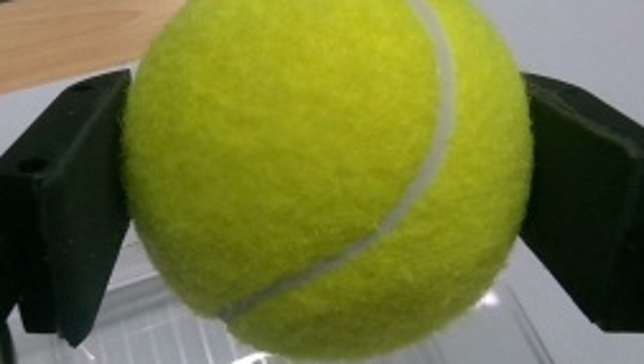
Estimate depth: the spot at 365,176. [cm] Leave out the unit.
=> 7.7
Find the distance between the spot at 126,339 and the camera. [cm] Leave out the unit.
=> 22.6
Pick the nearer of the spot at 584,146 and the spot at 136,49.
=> spot at 584,146
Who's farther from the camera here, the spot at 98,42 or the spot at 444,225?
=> spot at 98,42
